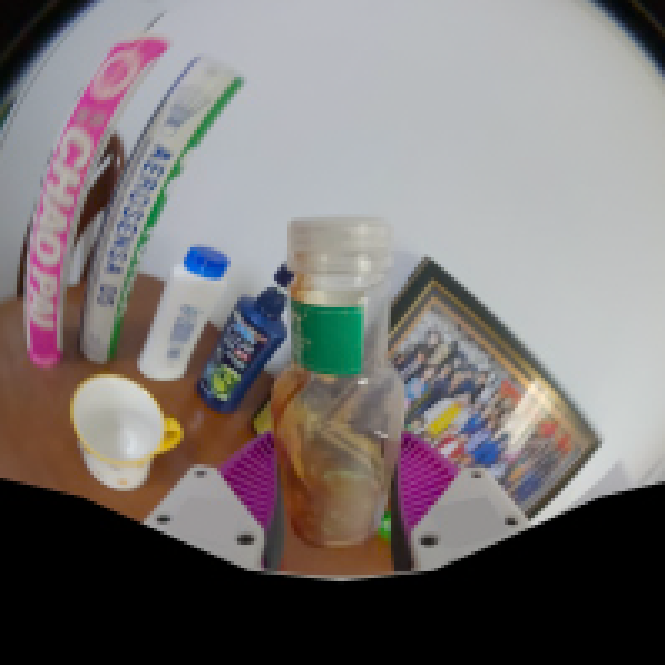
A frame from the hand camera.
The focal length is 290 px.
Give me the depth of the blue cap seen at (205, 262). 0.295 m
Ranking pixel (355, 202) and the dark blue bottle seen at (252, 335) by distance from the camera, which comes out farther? Pixel (355, 202)
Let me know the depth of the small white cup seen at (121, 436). 0.232 m
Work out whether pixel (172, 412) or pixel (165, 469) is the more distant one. Pixel (172, 412)
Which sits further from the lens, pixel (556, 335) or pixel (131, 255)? Pixel (556, 335)
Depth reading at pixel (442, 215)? 0.420 m
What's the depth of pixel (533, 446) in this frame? 0.432 m
